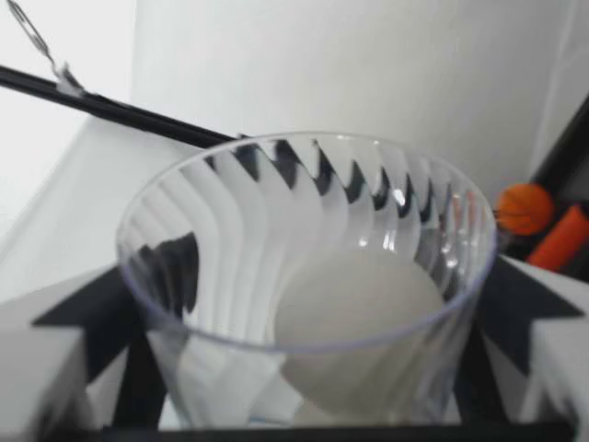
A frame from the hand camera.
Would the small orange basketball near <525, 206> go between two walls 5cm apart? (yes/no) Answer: no
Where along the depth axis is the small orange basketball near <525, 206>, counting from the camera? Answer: 72cm
